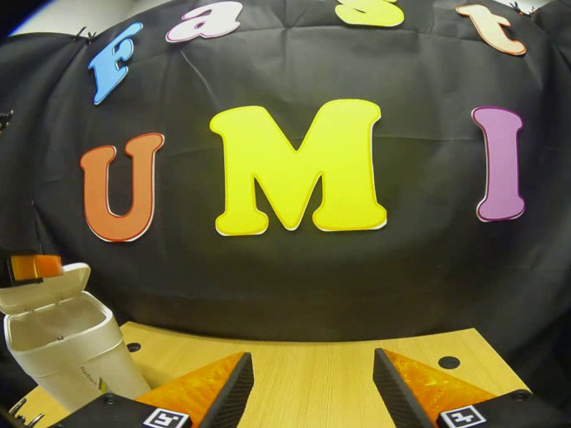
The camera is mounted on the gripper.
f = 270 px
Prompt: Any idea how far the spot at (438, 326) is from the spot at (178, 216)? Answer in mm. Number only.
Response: 819

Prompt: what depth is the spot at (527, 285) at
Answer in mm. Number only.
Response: 533

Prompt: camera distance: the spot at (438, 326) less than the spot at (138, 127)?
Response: yes

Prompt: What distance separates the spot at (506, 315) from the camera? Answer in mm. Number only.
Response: 559

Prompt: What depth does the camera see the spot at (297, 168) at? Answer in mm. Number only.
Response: 619

